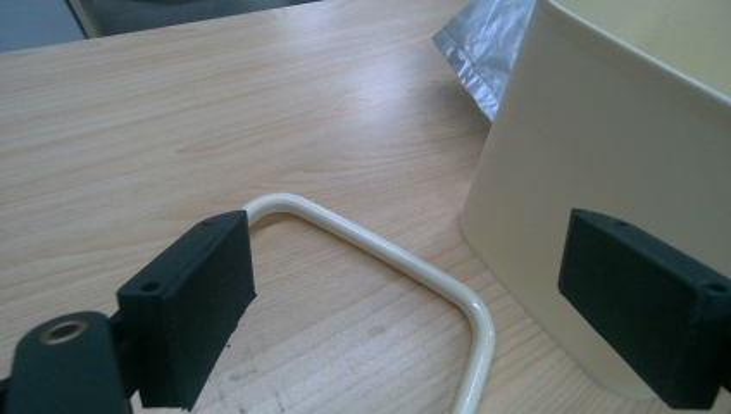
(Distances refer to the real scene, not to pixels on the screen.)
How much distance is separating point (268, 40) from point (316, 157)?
171mm

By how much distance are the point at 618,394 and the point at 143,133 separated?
336mm

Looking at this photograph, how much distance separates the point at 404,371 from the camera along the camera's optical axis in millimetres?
186

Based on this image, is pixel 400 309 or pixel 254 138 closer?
pixel 400 309

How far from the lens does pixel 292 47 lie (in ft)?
1.189

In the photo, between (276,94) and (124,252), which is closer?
(124,252)

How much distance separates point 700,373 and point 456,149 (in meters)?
0.239

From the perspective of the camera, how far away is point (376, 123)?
30.2cm

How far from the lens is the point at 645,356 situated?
7.1cm

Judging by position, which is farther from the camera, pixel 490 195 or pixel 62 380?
pixel 490 195

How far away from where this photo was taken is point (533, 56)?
0.473ft

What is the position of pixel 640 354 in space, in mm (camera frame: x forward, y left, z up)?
(72, -53, -29)

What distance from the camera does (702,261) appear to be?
12.1 cm

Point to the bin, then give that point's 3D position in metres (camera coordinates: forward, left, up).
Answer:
(621,163), at (0.130, -0.089, 0.015)

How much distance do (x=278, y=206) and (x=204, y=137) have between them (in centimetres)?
9.7

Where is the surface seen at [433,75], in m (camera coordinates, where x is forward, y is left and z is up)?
(0.353, -0.063, 0.124)

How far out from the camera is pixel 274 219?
0.235m

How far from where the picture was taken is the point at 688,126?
0.356ft
